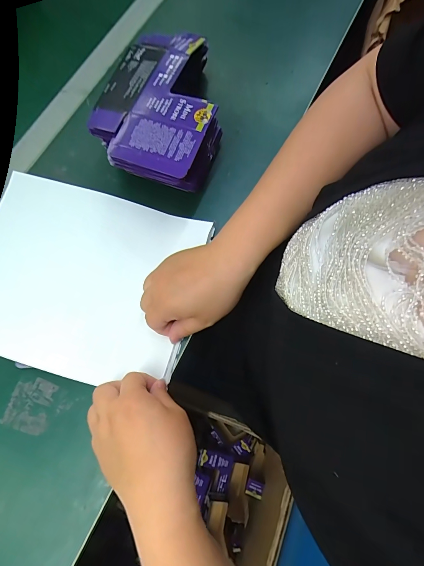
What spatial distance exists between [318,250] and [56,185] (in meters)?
0.33

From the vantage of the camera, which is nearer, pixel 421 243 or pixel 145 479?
pixel 421 243

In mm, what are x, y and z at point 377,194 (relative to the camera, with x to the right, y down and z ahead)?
(107, -58, 197)

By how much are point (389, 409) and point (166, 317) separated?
0.653 ft

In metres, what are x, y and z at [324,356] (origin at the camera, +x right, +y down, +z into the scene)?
(0.072, 0.047, 0.194)

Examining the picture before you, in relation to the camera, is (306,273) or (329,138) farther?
(329,138)

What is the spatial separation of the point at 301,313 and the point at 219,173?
259 millimetres

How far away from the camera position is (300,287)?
0.22m

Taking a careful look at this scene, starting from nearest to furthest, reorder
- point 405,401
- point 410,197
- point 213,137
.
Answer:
point 405,401 → point 410,197 → point 213,137

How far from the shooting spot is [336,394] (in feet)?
0.60

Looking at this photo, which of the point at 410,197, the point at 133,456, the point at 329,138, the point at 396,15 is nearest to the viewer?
the point at 410,197

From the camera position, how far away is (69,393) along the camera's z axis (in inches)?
12.80

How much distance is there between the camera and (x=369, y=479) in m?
0.16

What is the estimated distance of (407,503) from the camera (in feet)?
0.47

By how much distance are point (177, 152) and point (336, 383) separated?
269 mm

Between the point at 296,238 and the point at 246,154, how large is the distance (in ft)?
0.69

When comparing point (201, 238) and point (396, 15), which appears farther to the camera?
point (396, 15)

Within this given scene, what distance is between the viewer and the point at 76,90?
17.54 inches

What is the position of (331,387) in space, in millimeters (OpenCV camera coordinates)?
(73, 64, 186)

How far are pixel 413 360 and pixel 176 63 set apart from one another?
0.39 meters

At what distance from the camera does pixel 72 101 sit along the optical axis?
43.0cm

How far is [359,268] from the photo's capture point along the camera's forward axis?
8.36 inches

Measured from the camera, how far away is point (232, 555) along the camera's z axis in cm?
72.7
